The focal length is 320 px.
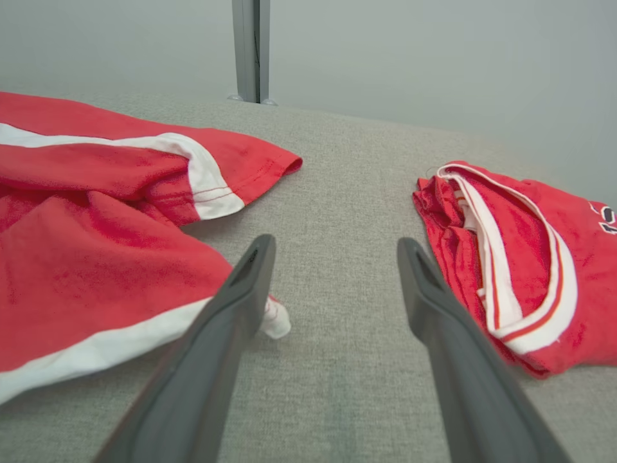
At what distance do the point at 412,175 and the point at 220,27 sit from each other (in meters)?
0.499

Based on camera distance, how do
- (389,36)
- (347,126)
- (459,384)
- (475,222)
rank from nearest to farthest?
(459,384), (475,222), (347,126), (389,36)

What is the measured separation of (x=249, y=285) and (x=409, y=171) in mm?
243

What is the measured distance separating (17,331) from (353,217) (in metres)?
0.193

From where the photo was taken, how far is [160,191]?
7.19 inches

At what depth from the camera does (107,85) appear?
67.0 centimetres

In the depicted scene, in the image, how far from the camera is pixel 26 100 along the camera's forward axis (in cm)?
26.5

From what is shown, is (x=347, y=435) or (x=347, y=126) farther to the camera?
(x=347, y=126)

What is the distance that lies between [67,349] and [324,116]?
1.086 ft

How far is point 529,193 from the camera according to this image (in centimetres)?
24.2

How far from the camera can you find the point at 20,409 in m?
0.138

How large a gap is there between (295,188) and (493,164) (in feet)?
0.757

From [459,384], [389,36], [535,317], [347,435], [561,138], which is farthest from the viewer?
[561,138]

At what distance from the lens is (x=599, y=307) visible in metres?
0.175

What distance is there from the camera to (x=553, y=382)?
0.162 metres

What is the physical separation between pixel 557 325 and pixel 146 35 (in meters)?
0.743

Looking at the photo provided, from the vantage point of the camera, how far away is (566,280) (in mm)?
187

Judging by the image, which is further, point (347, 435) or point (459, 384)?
point (347, 435)

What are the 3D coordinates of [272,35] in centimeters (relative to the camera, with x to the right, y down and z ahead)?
(-6.6, -35.9, 57.4)

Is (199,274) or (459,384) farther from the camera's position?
(199,274)

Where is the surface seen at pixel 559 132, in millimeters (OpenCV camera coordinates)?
(546, -216, 623)

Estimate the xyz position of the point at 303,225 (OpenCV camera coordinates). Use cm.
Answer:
(-0.3, -0.5, 22.2)

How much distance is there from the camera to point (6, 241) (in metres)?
0.170
